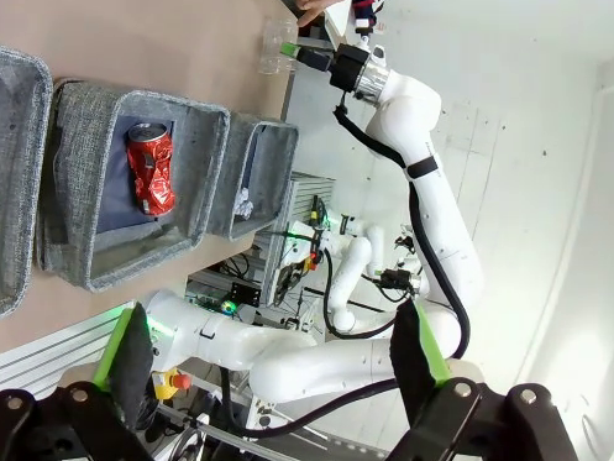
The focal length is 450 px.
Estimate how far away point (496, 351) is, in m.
3.214
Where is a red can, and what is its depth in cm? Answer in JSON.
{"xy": [150, 147], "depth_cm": 55.4}
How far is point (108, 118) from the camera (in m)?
0.404
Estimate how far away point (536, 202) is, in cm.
308.3
